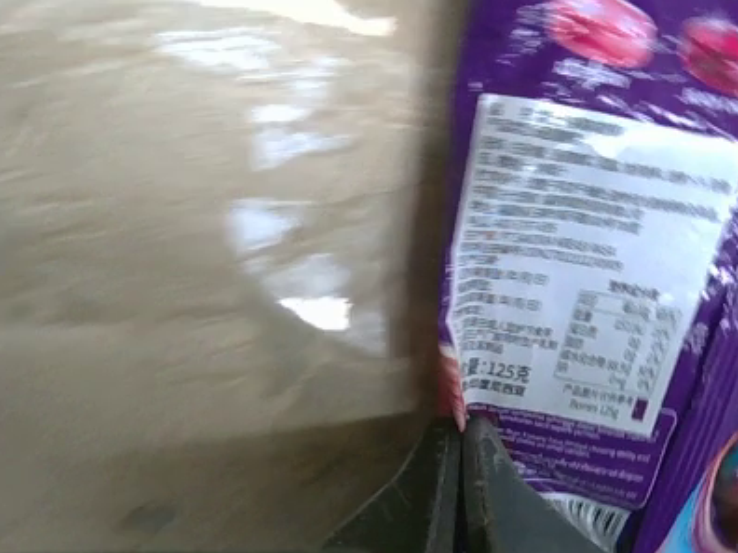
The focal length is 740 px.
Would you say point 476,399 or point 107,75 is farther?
point 476,399

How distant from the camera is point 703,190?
0.420ft

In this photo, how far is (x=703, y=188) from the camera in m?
0.128

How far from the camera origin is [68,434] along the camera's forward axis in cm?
12.0

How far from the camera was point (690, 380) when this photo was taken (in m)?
0.136

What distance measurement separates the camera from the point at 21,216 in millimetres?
111

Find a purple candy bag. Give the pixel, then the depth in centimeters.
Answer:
(694,224), 12.9 centimeters

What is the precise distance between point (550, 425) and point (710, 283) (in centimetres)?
4.1

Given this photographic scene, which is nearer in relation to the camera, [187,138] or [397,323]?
[187,138]

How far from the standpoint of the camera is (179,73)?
4.57 inches

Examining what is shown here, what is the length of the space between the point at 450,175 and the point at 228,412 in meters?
0.057

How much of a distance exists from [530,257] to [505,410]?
0.098 feet

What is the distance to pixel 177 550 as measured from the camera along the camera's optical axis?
13.1 cm

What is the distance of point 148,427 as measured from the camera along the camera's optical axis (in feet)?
0.409

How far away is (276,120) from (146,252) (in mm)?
29

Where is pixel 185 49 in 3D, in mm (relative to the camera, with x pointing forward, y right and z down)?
(116, -27, -33)

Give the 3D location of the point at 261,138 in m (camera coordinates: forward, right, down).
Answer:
(0.123, -0.017, -0.022)
